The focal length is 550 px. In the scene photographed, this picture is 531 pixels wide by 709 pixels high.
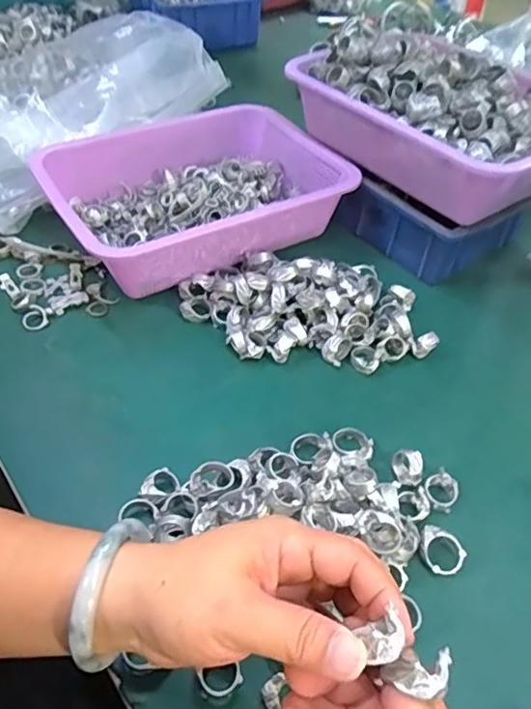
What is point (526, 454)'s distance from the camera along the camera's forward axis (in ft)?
1.48

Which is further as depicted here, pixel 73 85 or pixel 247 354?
pixel 73 85

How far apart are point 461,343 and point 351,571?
34.8cm

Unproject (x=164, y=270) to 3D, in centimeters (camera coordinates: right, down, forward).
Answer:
(-9.7, -8.0, 52.8)

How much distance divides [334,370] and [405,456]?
110 millimetres

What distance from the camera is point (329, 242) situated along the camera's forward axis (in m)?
0.64

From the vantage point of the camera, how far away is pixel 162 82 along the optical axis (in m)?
0.68

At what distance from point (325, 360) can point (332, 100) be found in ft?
0.92

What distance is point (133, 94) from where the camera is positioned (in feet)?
2.14

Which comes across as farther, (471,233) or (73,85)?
(73,85)

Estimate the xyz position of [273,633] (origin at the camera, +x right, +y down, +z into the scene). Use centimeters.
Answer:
(0.3, 11.0, 21.8)

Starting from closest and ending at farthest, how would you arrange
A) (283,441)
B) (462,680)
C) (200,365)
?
(462,680) → (283,441) → (200,365)

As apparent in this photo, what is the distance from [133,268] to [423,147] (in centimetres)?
29.3

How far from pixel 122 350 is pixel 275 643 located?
0.34 m

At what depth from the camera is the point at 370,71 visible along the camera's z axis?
1.865 feet

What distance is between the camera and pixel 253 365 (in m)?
0.50

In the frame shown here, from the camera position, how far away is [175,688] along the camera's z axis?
1.045ft

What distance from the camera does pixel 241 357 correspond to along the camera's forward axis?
49.6cm

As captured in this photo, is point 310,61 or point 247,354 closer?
point 247,354

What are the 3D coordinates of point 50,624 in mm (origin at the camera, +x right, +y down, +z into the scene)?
(-98, 124, 252)

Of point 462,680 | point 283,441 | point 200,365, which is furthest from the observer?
point 200,365

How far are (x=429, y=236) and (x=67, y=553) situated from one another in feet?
1.48

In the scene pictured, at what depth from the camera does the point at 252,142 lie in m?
0.70
